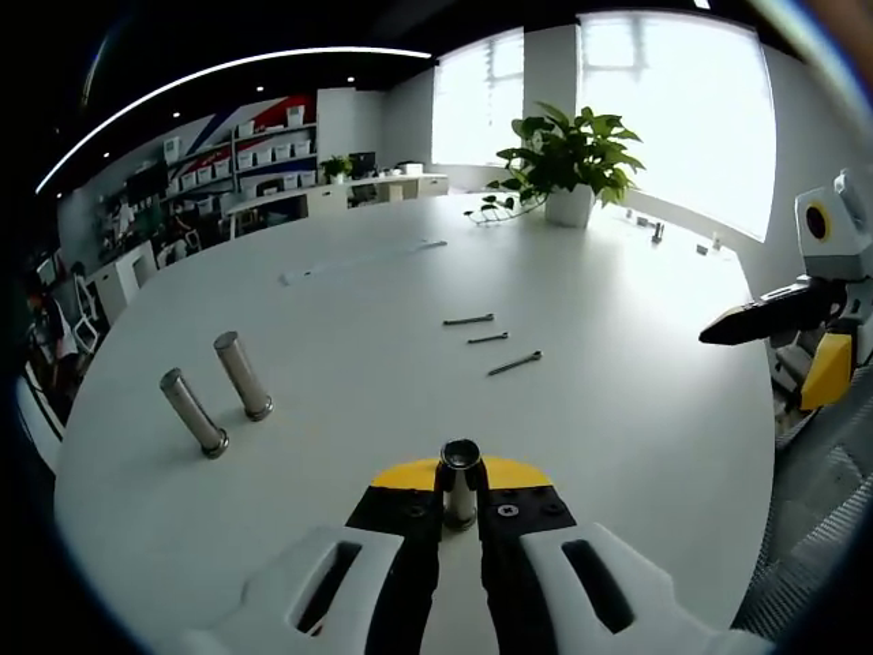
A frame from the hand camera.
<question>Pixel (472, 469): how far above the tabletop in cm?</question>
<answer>5.7 centimetres</answer>
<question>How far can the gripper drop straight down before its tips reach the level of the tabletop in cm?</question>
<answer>3.6 centimetres</answer>
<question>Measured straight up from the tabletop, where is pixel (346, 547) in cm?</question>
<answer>7.4 centimetres</answer>
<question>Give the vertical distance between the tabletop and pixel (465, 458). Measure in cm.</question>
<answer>5.8 centimetres</answer>
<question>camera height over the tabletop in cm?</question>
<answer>14.8 centimetres</answer>
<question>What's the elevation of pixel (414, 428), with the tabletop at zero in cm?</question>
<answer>0.0 centimetres</answer>
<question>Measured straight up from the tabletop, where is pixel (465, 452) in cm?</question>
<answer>5.9 centimetres</answer>
